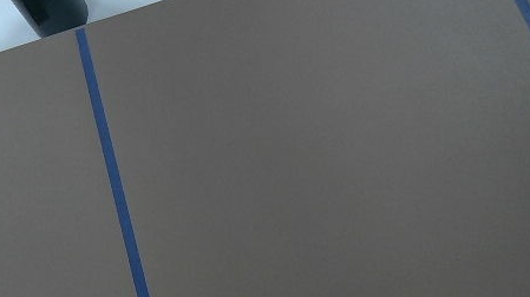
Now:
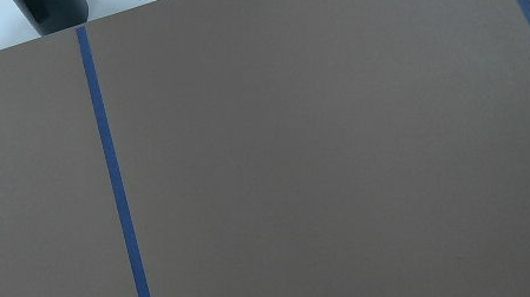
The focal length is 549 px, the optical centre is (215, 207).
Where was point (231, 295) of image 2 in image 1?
[232, 296]
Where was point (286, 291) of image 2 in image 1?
[286, 293]
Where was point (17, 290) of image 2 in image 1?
[17, 292]
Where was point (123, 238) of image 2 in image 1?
[123, 240]
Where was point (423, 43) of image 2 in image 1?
[422, 44]
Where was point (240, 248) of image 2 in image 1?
[240, 249]
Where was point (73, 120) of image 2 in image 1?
[73, 122]
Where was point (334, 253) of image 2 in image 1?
[334, 255]
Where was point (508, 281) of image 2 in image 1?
[507, 282]
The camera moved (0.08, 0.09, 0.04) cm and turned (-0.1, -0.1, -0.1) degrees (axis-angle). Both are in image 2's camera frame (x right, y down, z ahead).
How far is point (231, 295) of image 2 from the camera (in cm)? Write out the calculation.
In image 1: (232, 296)
Lens distortion: small
With the camera's turn undone = (232, 296) rotated by (0.1, 0.1, 0.1) degrees = (233, 295)
Shift in x = 233 - 231 = 2 px, too small to triangulate
Depth ≈ 46.0 cm
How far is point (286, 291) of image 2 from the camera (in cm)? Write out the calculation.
In image 1: (286, 293)
Lens distortion: small
With the camera's turn undone = (286, 293) rotated by (0.1, 0.1, 0.1) degrees = (287, 292)
Shift in x = 287 - 286 = 1 px, too small to triangulate
Depth ≈ 45.6 cm
